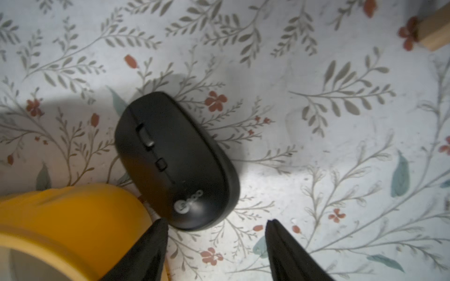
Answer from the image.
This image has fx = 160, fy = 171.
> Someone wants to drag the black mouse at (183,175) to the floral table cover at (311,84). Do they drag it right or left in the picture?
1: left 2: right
2
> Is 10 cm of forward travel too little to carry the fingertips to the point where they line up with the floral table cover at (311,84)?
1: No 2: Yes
1
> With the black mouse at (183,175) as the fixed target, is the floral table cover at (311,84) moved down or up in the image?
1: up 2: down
2
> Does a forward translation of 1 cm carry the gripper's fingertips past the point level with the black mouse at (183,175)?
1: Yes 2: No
2
